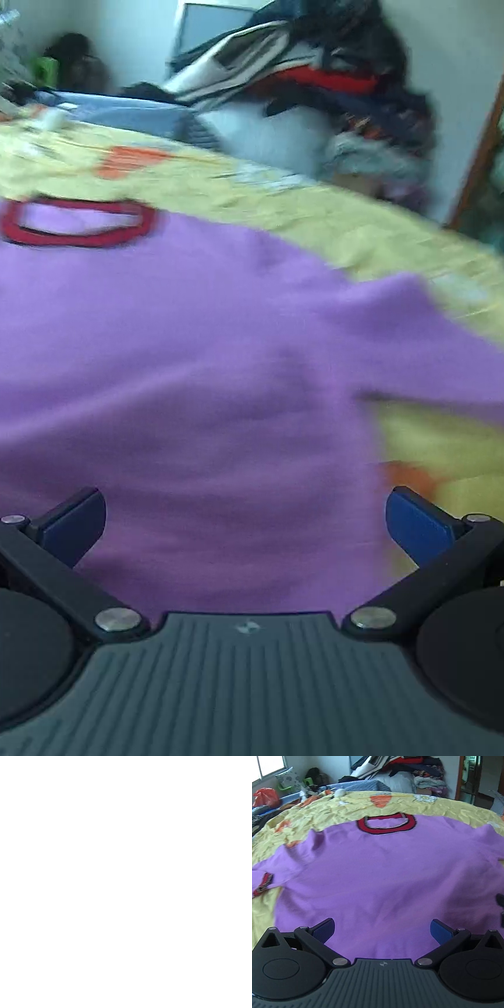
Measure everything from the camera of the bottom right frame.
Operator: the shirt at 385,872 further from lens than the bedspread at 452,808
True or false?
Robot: False
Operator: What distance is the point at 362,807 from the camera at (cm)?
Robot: 47.3 cm
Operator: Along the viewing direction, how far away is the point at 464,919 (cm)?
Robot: 18.3 cm
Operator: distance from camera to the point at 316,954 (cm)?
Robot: 6.5 cm
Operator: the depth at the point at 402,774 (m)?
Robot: 1.414 m
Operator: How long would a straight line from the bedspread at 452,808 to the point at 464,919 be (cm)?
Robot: 45.3 cm
